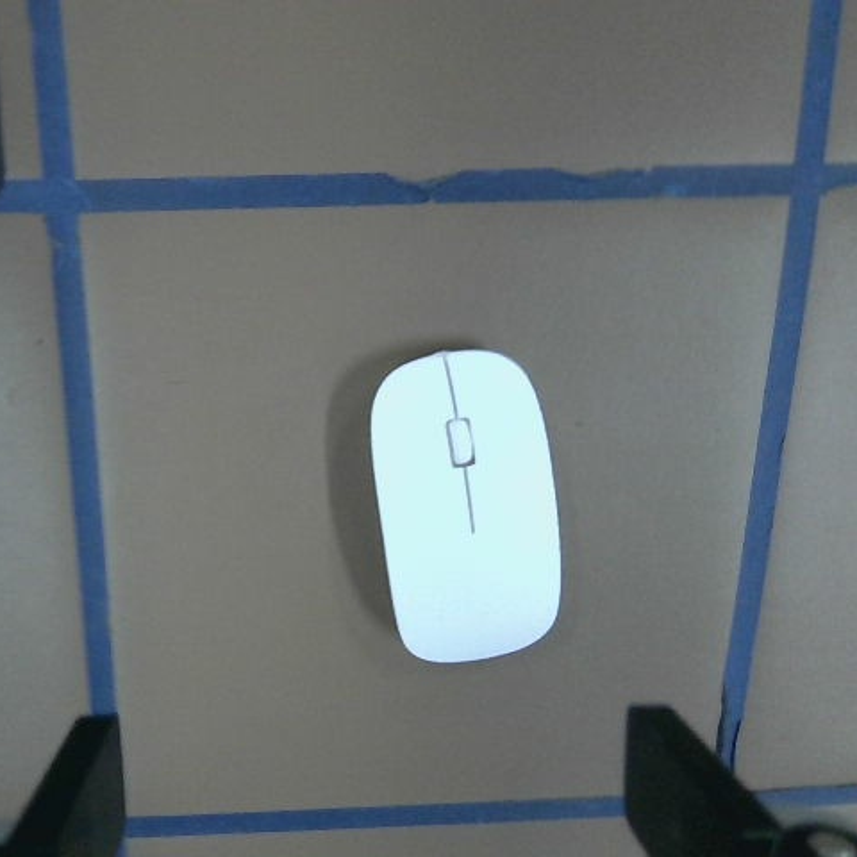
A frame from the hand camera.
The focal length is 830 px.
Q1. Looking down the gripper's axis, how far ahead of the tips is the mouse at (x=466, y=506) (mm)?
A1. 123 mm more.

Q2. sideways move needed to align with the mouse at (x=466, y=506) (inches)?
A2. I'd say 1.6 in right.

